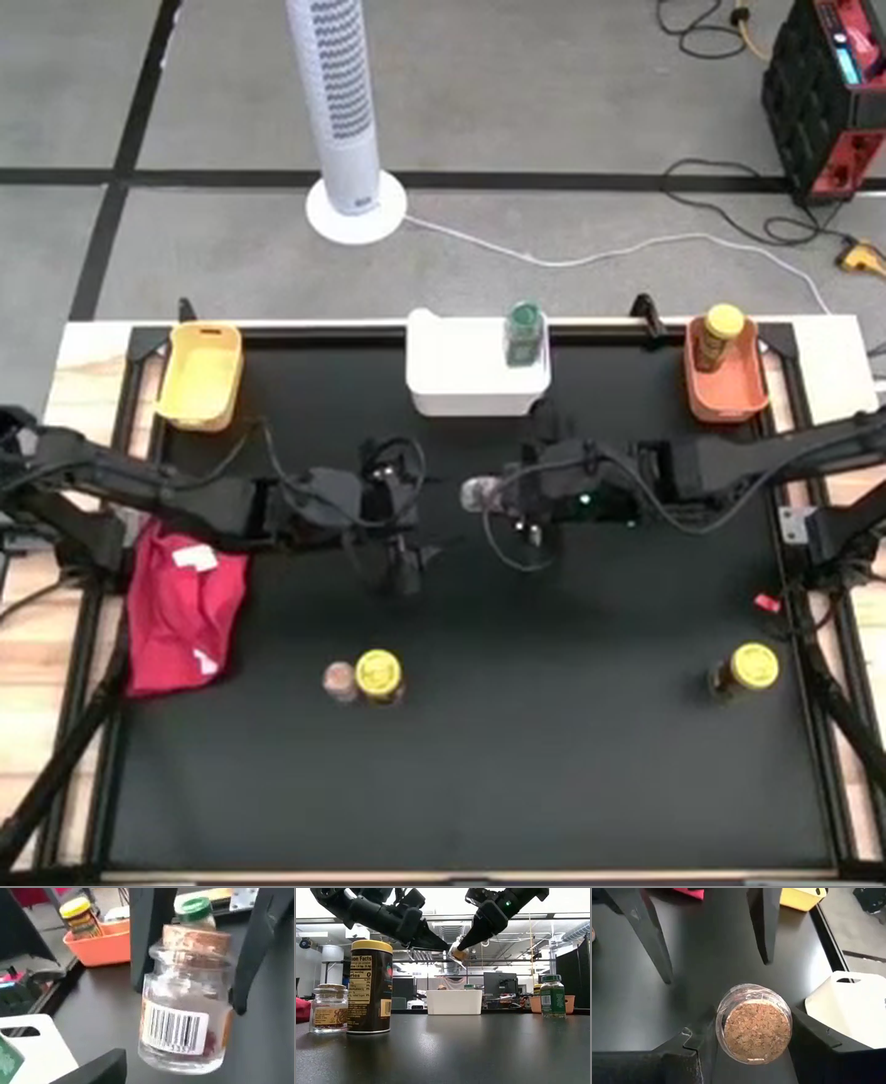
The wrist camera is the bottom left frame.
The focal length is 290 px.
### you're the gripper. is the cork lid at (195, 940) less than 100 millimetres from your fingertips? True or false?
true

